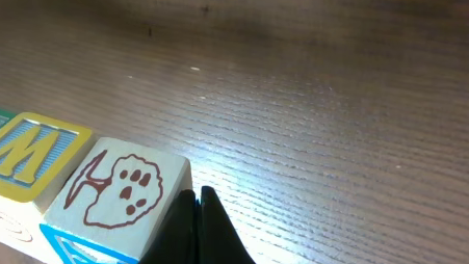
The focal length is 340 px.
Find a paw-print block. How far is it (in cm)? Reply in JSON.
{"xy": [108, 209], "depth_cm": 8.8}
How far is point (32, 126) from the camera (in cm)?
11.5
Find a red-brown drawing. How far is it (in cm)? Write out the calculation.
Location: (129, 196)
Edge pixels: (90, 224), (141, 157)
Size in the image = sqrt((141 - 90)^2 + (224 - 157)^2) = 84 px
Actual size: about 2.3 cm
Depth = focal length * actual size / size in the image = 340 * 2.3 / 84 = 9.3 cm
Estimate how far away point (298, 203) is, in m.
0.181
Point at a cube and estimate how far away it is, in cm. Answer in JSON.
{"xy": [10, 176], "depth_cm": 9.7}
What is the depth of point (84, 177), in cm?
9.7
